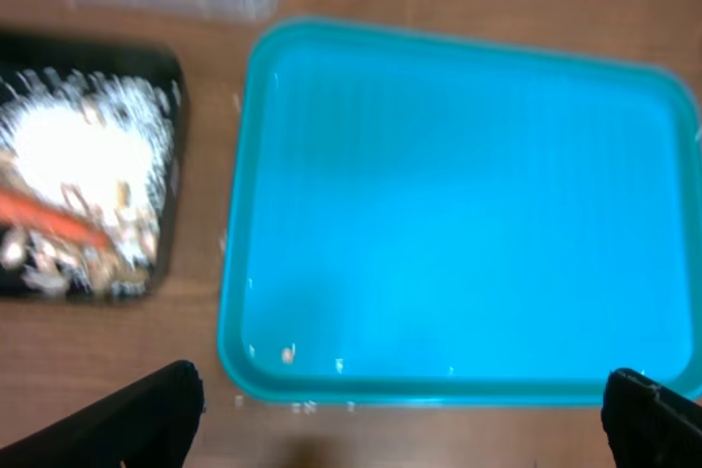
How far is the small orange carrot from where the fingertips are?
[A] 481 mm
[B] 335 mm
[B] 335 mm
